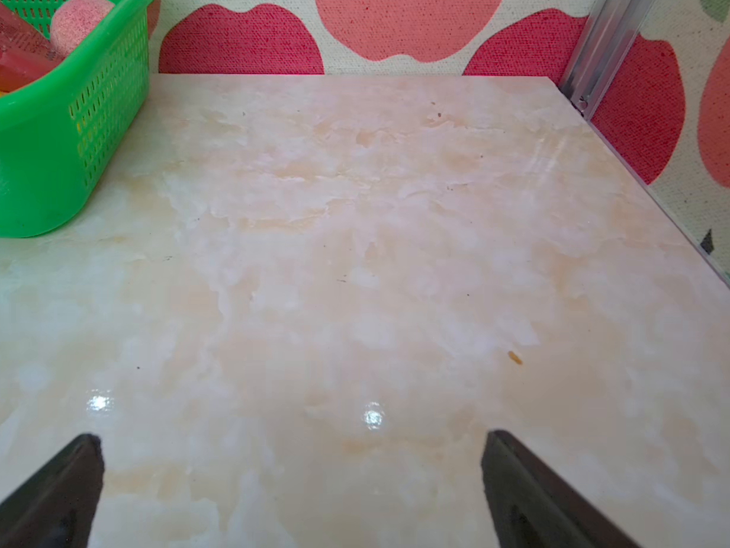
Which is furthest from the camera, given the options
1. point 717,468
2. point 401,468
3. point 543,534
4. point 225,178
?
point 225,178

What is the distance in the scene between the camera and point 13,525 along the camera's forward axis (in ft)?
0.210

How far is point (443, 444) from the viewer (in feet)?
0.641

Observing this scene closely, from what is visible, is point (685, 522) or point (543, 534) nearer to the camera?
point (543, 534)

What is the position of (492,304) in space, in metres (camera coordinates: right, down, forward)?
(0.069, 0.014, 0.248)

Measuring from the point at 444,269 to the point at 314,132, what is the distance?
0.533ft

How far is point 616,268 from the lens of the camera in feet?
0.924

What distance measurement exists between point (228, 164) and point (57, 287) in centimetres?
14.4

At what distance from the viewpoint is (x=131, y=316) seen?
200 mm

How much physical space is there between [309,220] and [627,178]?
246 mm

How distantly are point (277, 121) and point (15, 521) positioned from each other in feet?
1.066

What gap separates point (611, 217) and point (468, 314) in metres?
0.142

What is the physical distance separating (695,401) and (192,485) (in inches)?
9.36

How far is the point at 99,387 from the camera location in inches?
6.89

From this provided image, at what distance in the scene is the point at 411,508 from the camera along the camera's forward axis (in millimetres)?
176

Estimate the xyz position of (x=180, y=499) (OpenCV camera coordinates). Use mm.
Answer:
(-75, 84, 158)

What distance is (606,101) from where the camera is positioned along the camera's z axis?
1.445 feet

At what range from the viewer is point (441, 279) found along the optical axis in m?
0.254

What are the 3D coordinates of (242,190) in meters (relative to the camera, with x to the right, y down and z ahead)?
(-0.091, -0.058, 0.276)

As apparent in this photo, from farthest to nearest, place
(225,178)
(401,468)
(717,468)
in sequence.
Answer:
(225,178), (717,468), (401,468)

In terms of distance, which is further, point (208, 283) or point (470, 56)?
point (470, 56)

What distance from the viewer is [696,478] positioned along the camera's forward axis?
209 mm

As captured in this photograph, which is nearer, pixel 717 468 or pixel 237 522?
pixel 237 522
